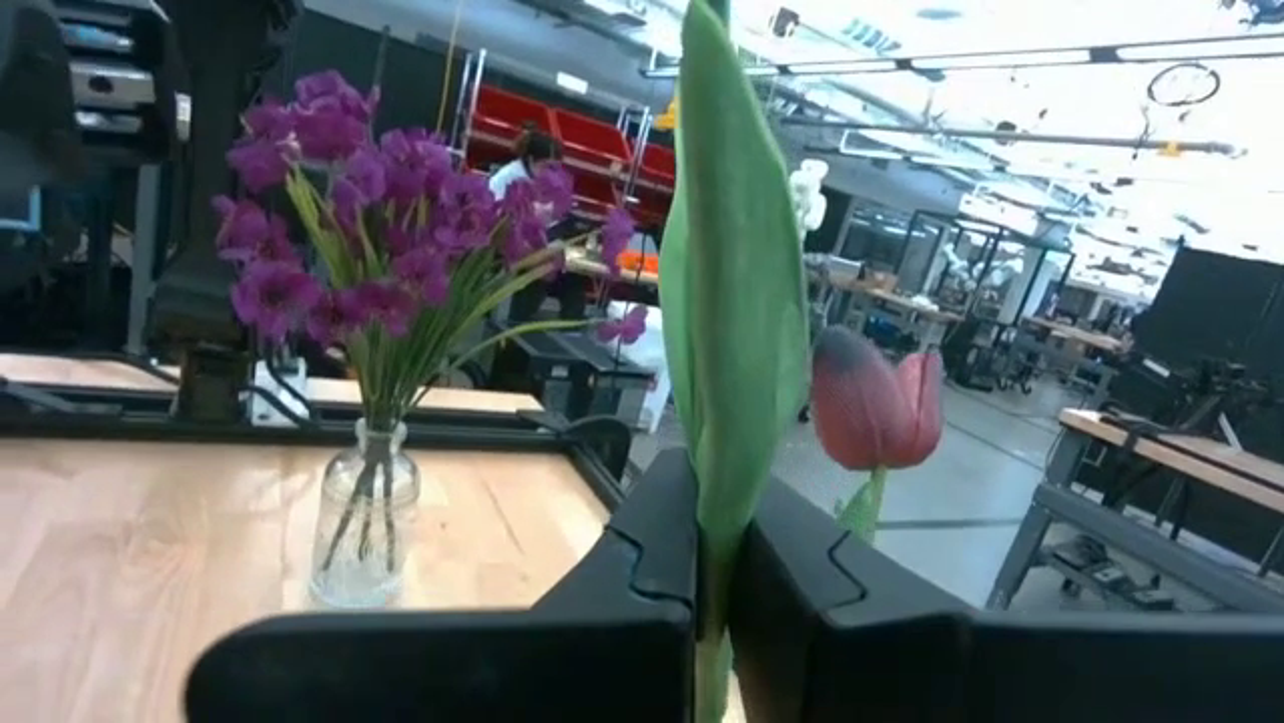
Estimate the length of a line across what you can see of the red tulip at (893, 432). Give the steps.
Actual size ≈ 3.8 cm
Opposite edges: (817, 432), (939, 432)
Size in pixels = 939 - 817 = 122 px
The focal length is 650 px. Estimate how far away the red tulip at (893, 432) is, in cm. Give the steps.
Distance from the camera = focal length * actual size / size in pixels = 650 * 3.8 / 122 = 20.2 cm
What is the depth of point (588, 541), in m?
0.609
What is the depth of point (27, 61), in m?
0.186
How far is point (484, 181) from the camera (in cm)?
33.9
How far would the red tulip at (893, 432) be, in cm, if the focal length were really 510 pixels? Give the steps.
Distance from the camera = focal length * actual size / size in pixels = 510 * 3.8 / 122 = 15.9 cm
